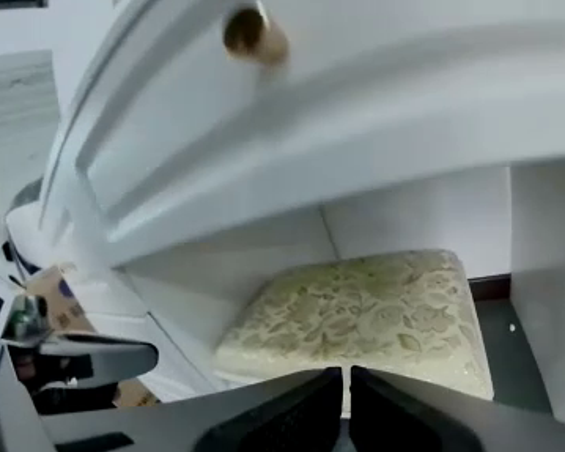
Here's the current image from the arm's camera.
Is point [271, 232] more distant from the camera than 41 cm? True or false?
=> true
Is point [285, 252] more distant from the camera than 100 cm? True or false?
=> false
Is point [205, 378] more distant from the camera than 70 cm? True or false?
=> false
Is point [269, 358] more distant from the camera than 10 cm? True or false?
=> true
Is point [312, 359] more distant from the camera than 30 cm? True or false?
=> false
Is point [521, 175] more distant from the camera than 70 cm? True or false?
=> false
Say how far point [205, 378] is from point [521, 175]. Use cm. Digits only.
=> 78.3
